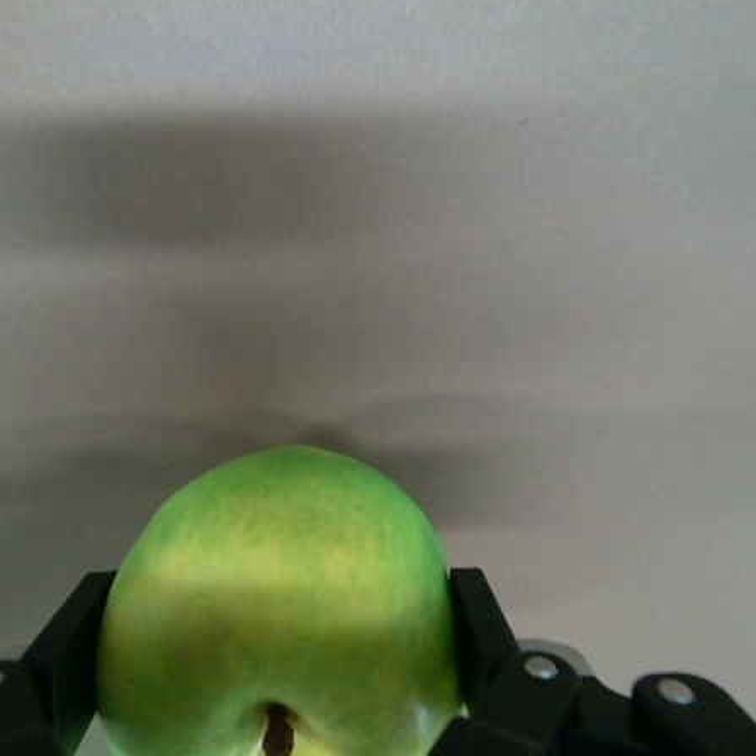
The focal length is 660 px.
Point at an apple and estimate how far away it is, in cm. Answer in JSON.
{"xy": [277, 620], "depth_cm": 12.2}
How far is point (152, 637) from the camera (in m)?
0.124
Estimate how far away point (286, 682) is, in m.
0.121
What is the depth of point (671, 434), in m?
0.192
